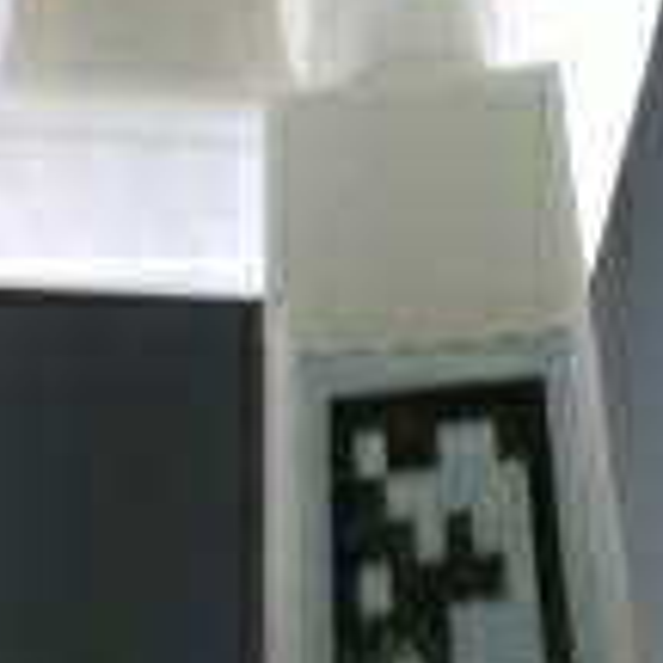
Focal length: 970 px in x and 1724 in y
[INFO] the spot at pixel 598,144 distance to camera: 14.7 centimetres
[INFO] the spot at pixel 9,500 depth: 24.3 centimetres
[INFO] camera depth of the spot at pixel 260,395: 22.4 centimetres
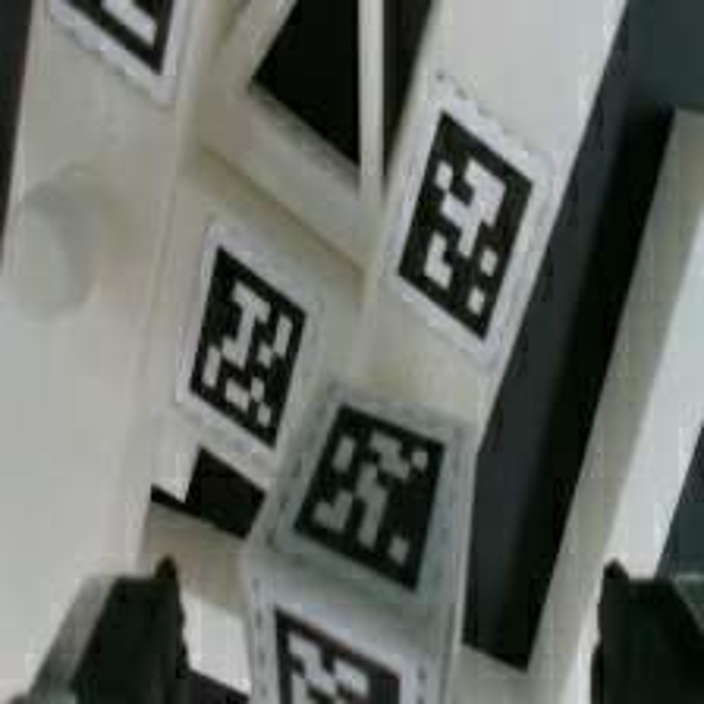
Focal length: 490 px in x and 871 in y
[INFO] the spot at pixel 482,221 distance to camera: 9.9 centimetres
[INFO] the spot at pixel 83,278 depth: 9.3 centimetres
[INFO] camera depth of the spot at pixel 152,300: 10.3 centimetres
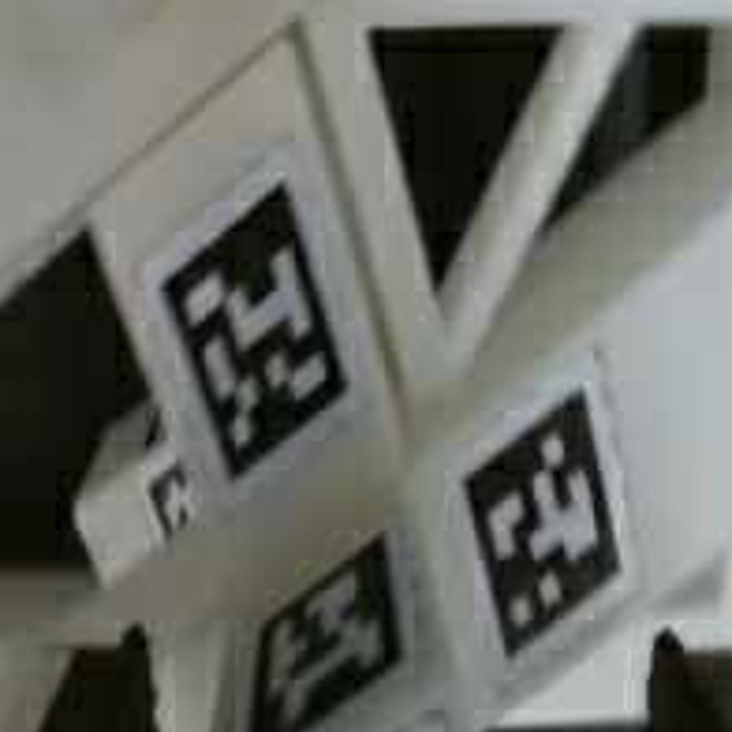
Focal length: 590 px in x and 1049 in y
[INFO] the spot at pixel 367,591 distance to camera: 8.0 centimetres
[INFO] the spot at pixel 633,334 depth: 9.1 centimetres
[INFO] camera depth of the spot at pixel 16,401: 18.5 centimetres
